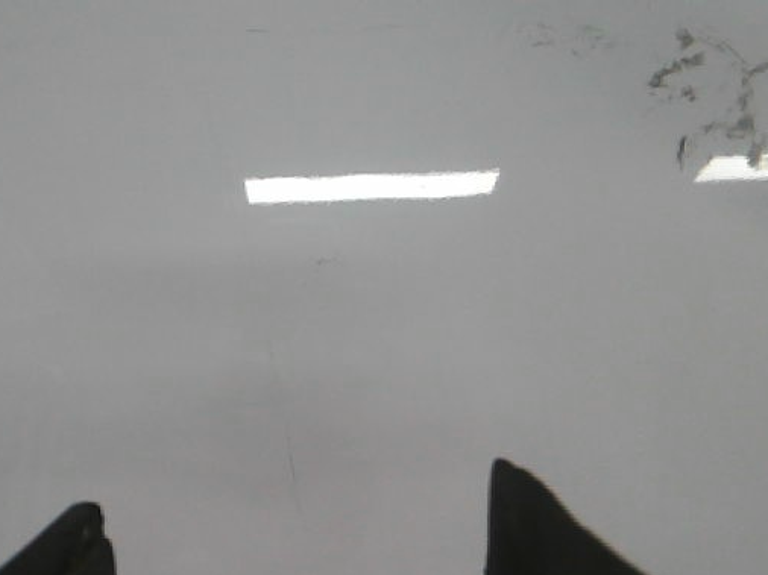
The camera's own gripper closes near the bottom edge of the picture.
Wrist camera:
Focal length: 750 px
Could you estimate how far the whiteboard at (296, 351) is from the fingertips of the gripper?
My estimate: 0.22m.

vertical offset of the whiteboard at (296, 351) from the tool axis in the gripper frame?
Shift 0.05m down.

